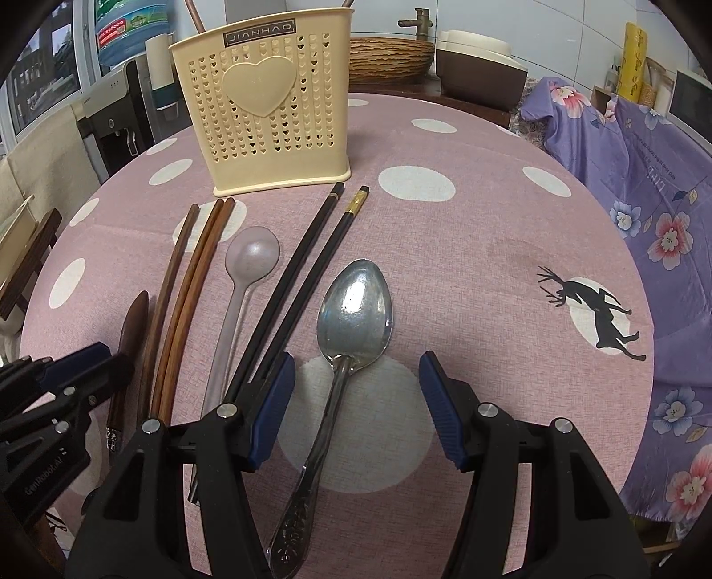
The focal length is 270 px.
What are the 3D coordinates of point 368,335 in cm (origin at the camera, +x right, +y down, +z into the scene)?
(0.5, 2.2, 12.4)

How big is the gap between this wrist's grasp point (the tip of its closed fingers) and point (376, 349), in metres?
0.012

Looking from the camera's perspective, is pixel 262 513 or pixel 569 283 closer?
pixel 262 513

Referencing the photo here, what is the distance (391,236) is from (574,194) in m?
0.266

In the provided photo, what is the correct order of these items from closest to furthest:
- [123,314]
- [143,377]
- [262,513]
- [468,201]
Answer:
1. [262,513]
2. [143,377]
3. [123,314]
4. [468,201]

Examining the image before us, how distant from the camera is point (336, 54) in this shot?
0.141 meters

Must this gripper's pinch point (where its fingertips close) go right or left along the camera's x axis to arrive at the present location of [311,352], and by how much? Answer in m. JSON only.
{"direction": "left", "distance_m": 0.023}

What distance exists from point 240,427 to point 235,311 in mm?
84

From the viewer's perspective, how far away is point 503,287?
6.09 inches

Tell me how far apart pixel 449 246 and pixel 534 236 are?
0.085 m

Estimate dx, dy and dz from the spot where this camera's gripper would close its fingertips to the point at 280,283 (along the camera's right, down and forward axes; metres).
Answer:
(-0.045, -0.039, 0.023)

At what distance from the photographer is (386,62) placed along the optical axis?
20.18 inches

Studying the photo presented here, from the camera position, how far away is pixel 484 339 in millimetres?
133

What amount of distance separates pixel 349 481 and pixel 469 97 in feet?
2.335

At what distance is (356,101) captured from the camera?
443 mm

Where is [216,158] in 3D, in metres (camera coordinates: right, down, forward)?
(-0.123, -0.112, 0.198)

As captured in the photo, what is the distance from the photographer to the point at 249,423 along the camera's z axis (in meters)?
0.071

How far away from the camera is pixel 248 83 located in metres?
0.148

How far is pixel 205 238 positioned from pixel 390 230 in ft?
0.450

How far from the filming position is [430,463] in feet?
0.313

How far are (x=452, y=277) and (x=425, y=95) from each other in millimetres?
582

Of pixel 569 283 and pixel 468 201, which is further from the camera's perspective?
pixel 468 201

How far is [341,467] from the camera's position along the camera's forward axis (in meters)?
0.096

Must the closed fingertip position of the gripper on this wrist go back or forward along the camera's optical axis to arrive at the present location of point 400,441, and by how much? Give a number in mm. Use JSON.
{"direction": "back", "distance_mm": 26}

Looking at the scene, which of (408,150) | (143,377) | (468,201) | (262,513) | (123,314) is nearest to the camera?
(262,513)

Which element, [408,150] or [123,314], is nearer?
[123,314]

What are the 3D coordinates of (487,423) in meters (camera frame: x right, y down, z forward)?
(0.039, 0.040, 0.067)
